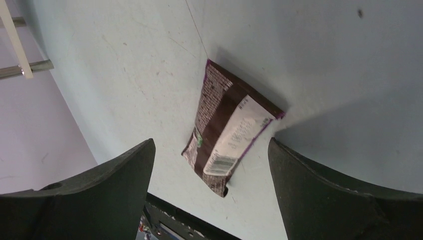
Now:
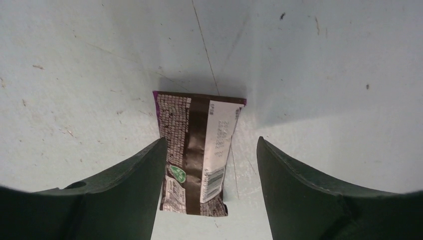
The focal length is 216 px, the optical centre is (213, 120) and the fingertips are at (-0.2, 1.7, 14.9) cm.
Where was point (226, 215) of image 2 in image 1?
[222, 196]
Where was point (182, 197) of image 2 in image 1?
[194, 157]
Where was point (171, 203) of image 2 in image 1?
[189, 156]
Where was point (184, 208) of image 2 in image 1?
[193, 166]
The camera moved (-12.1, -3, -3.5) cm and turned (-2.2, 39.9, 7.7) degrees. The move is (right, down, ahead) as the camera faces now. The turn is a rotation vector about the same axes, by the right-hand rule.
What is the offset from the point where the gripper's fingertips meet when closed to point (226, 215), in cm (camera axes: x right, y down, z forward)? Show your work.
In image 1: (222, 196)
Lens distortion: small
With the camera's turn undone = (222, 196) rotated by (2.2, -39.9, -7.7) degrees = (63, 213)
Shift in x = 63 - 226 = -163 px
Pixels from centre = 63 - 213 = -150 px
Depth = (focal length * move right - pixels from centre * move ahead) / shift = (216 * (-12.1) - (-150) * (-3.5)) / (-163) = (-2613.6 - 525) / (-163) = -3138.6 / (-163) = 19.3 cm
Right of the camera = (x - centre x) * depth / focal length = (226 - 213) * 19.3 / 216 = 1.2 cm
Down from the camera = (y - centre y) * depth / focal length = (215 - 120) * 19.3 / 216 = 8.5 cm
From the fingertips = (right, down, depth) - fingertips = (1.2, 8.5, 19.3) - (-0.2, 1.7, 14.9) = (1.4, 6.8, 4.4) cm
Would the fingertips close on that exact spot? no
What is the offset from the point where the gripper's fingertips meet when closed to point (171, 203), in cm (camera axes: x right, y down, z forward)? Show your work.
In image 1: (189, 156)
Lens distortion: small
With the camera's turn undone = (189, 156) rotated by (2.2, -39.9, -7.7) degrees = (-2, 178)
Shift in x = -2 - 171 = -173 px
Pixels from centre = -2 - 213 = -215 px
Depth = (focal length * move right - pixels from centre * move ahead) / shift = (216 * (-12.1) - (-215) * (-3.5)) / (-173) = (-2613.6 - 752.5) / (-173) = -3366.1 / (-173) = 19.5 cm
Right of the camera = (x - centre x) * depth / focal length = (171 - 213) * 19.5 / 216 = -3.8 cm
Down from the camera = (y - centre y) * depth / focal length = (203 - 120) * 19.5 / 216 = 7.5 cm
From the fingertips = (right, down, depth) - fingertips = (-3.8, 7.5, 19.5) - (-0.2, 1.7, 14.9) = (-3.6, 5.8, 4.6) cm
Would the fingertips close on that exact spot? no
